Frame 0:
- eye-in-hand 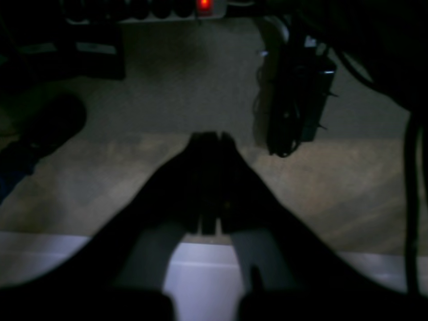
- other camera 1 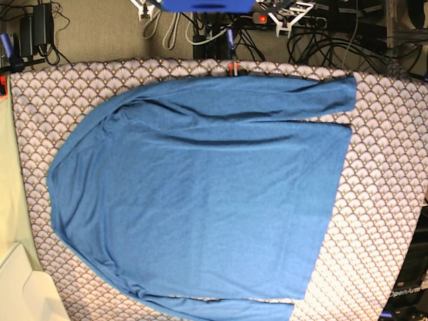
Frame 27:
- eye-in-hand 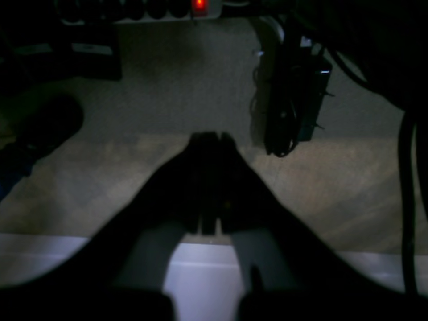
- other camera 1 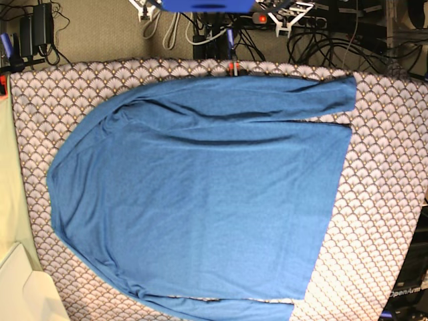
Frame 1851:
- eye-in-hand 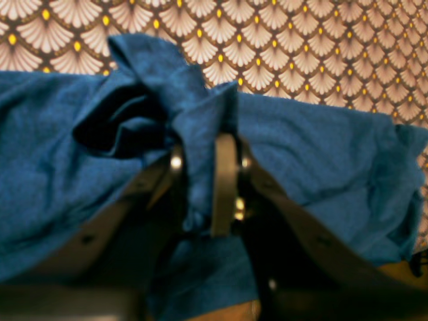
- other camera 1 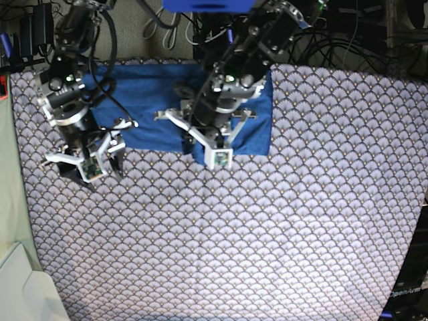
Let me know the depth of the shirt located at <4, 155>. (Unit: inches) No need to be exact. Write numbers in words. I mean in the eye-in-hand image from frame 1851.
Six inches
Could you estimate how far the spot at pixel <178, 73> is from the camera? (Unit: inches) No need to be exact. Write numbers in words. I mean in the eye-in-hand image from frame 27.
Twenty-two inches
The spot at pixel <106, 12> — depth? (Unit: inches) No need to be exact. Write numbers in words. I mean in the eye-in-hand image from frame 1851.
Seven inches
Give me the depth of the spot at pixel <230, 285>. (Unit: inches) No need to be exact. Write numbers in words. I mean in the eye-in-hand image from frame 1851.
Eight inches
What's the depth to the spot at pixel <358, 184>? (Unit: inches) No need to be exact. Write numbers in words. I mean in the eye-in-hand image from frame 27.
Thirty-one inches
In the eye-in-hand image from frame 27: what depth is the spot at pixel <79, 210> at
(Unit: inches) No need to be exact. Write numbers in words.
Thirty-six inches
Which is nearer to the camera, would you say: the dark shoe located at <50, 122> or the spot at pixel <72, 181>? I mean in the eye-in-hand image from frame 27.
The dark shoe located at <50, 122>
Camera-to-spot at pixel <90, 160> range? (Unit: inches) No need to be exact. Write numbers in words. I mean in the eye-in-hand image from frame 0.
Thirty-two inches
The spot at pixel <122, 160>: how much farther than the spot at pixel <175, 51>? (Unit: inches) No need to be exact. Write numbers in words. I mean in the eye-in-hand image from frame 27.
Nine inches
